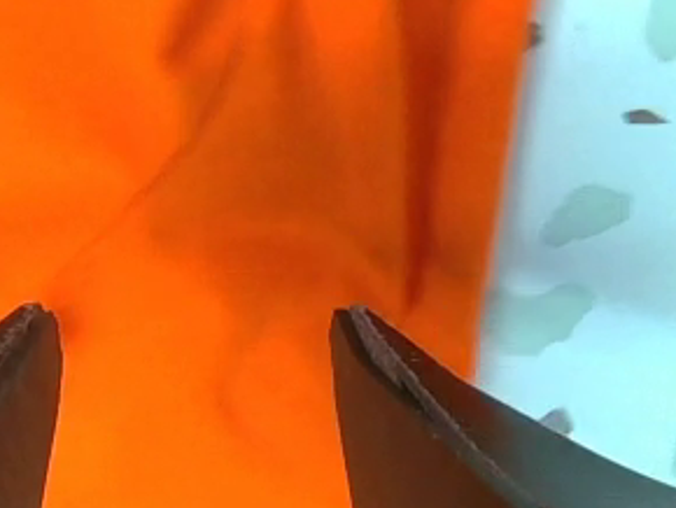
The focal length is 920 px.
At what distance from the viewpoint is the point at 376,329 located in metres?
0.131

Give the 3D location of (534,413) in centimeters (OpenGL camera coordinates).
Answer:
(3.6, -3.0, -17.9)

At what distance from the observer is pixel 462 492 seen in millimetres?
80

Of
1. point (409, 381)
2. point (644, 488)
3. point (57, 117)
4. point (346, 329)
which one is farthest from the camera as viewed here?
point (57, 117)

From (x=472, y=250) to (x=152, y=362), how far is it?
0.072 m

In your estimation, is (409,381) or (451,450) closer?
(451,450)

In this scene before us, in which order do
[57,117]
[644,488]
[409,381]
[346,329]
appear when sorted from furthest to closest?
[57,117] → [346,329] → [409,381] → [644,488]

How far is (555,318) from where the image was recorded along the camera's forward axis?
0.560 ft

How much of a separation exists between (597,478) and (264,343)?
0.358 feet

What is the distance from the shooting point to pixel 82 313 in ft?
0.630

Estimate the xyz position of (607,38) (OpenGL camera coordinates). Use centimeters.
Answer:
(4.2, 3.4, -15.0)

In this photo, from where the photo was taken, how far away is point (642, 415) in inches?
6.83

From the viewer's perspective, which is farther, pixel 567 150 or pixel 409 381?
pixel 567 150

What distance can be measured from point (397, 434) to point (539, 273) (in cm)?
7.2

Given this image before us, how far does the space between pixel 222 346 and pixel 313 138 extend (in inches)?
2.01

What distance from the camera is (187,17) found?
0.152 m

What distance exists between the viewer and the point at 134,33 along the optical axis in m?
0.152

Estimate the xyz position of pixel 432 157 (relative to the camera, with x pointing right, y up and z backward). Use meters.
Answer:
(0.016, 0.017, -0.161)

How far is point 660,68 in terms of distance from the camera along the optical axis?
0.491 feet

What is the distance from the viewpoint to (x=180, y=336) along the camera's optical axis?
189 millimetres

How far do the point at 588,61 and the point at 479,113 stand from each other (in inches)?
0.73

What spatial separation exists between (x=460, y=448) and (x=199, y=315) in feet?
0.340
